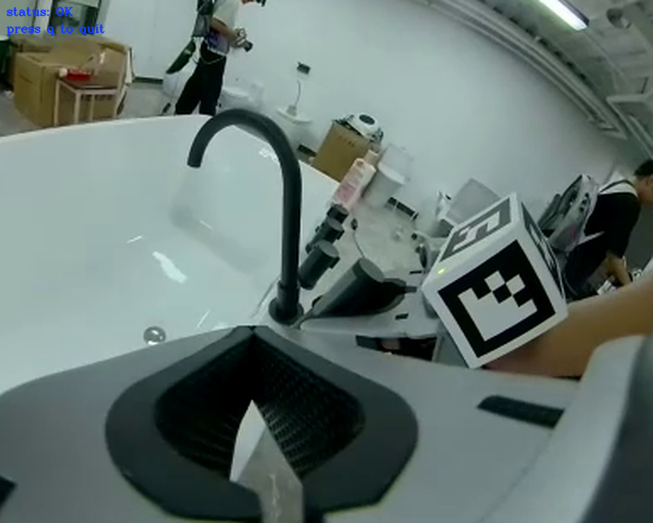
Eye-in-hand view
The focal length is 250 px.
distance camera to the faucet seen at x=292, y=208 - 0.31 m.
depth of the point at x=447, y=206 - 2.43 m.
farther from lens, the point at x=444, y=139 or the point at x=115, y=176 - The point at x=444, y=139.
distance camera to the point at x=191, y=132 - 0.85 m.
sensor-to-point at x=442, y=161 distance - 3.19 m.
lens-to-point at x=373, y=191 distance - 3.03 m.
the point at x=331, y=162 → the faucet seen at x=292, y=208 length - 2.58 m.
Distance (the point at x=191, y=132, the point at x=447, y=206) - 2.34 m.
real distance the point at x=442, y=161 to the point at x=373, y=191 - 1.08 m.
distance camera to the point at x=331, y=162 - 2.68 m.
